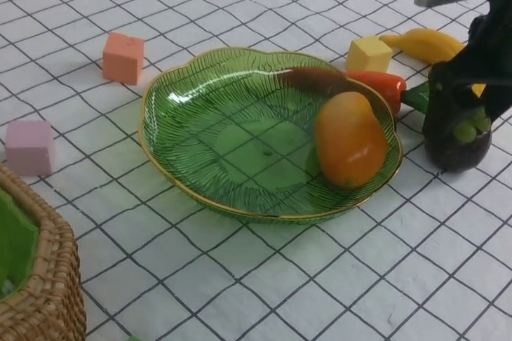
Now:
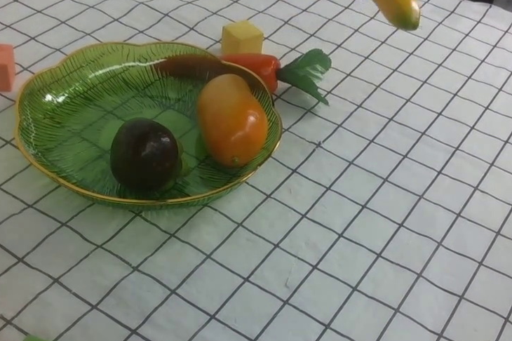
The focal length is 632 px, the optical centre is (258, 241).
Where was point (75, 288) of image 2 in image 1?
[178, 293]
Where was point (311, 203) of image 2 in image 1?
[422, 237]
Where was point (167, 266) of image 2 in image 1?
[269, 283]
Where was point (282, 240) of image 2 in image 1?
[388, 272]
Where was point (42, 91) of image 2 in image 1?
[167, 89]
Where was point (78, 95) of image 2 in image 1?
[200, 97]
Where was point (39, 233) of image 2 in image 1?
[149, 231]
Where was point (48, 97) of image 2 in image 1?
[171, 96]
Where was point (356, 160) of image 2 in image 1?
[475, 197]
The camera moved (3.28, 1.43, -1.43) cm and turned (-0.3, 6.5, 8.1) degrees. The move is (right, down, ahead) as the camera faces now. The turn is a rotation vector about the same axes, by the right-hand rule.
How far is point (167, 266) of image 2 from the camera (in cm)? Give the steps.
Match in image 1: (269, 283)
Lens distortion: small
Corrected for the turn = (269, 283) rotated by (0.3, -6.5, -8.1) degrees = (203, 283)
Shift in x = 203 - 167 = 36 px
Pixels from centre = 203 - 258 = -55 px
Depth = (focal length * move right - pixels from centre * move ahead) / shift = (632 * 3.28 - (-55) * (-1.43)) / 36 = (2072.96 - 78.65) / 36 = 1994.31 / 36 = 55.4 cm
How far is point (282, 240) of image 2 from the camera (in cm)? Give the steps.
Match in image 1: (388, 272)
Lens distortion: small
Corrected for the turn = (388, 272) rotated by (0.3, -6.5, -8.1) degrees = (318, 255)
Shift in x = 318 - 282 = 36 px
Pixels from centre = 318 - 258 = 60 px
Depth = (focal length * move right - pixels from centre * move ahead) / shift = (632 * 3.28 - 60 * (-1.43)) / 36 = (2072.96 - (-85.8)) / 36 = 2158.76 / 36 = 60.0 cm
